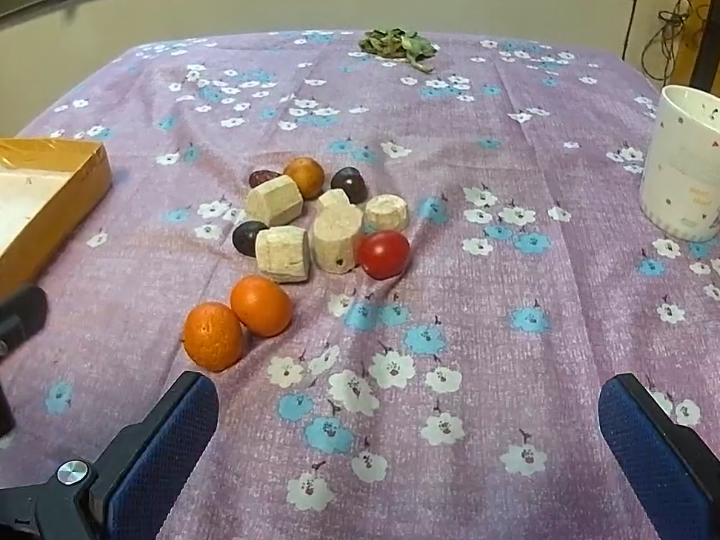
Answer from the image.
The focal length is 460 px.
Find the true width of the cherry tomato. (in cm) That'd be about 3.4 cm.
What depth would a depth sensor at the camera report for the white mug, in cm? The camera is 28.2 cm from the white mug.
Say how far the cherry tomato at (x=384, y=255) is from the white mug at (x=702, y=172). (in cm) It's about 23.9 cm.
